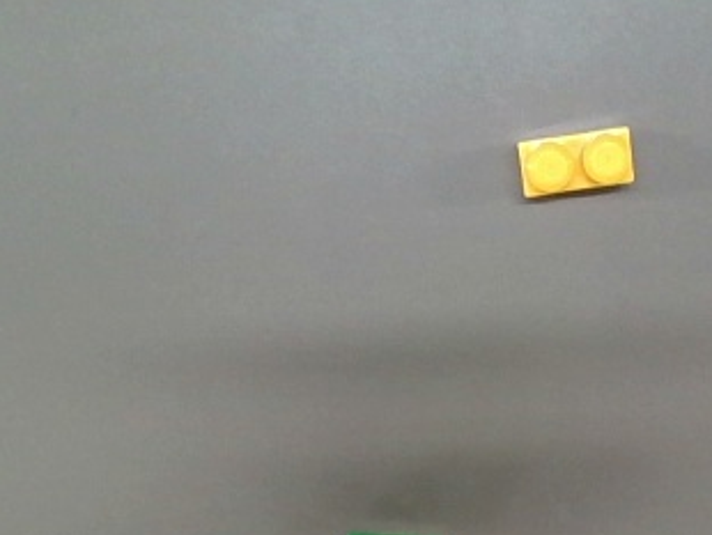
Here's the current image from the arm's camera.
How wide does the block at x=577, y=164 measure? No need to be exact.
The block at x=577, y=164: about 3 centimeters.
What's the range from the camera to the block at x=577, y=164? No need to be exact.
That's 50 centimeters.
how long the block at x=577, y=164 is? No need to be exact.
It measures roughly 6 centimeters.
